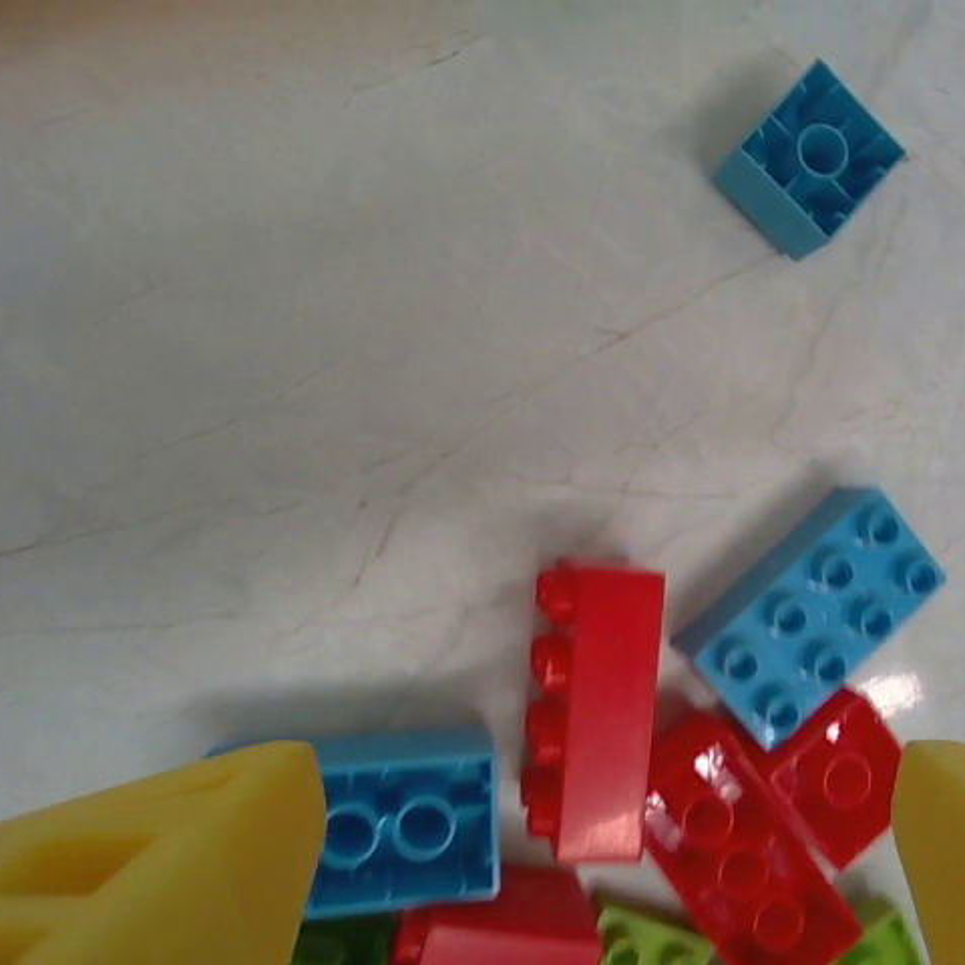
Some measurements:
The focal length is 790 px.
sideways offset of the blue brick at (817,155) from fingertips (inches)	2.1 to the right
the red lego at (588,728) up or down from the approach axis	down
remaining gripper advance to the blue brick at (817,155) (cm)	13.9
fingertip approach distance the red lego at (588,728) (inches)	2.4
